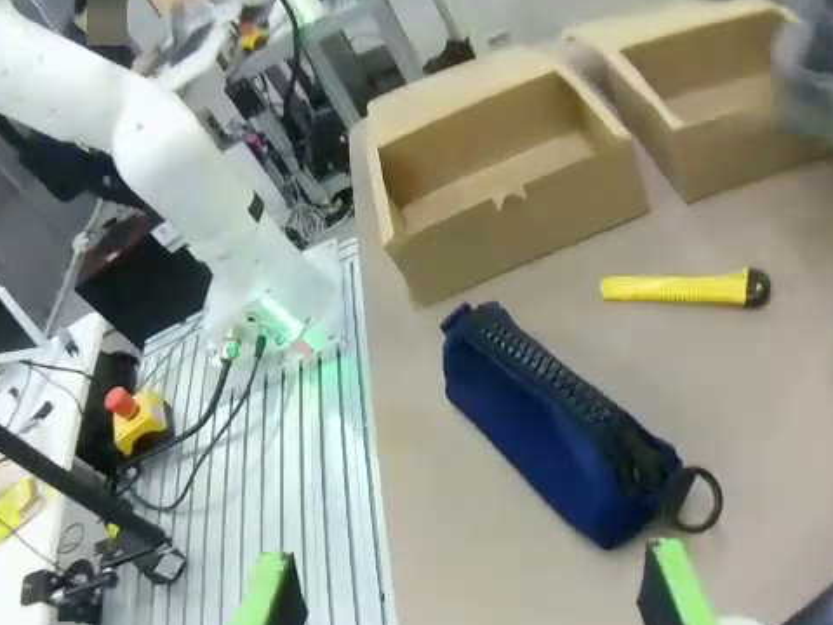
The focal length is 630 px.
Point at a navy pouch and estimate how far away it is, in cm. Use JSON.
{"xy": [588, 458], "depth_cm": 35.9}
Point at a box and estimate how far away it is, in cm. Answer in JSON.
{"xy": [499, 162], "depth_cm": 68.8}
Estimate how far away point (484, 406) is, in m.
0.468
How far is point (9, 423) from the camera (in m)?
0.901
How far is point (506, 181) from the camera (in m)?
0.666
